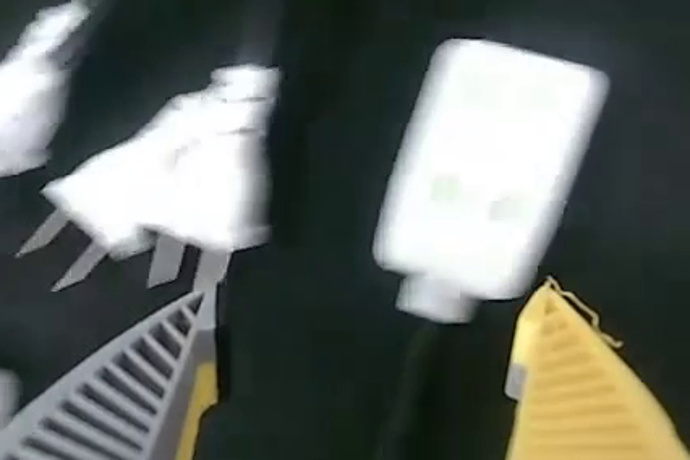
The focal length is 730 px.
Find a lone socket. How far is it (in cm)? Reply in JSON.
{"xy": [489, 167], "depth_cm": 14.8}
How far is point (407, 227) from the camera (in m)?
0.153
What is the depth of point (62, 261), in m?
0.185
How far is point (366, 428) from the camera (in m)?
0.165
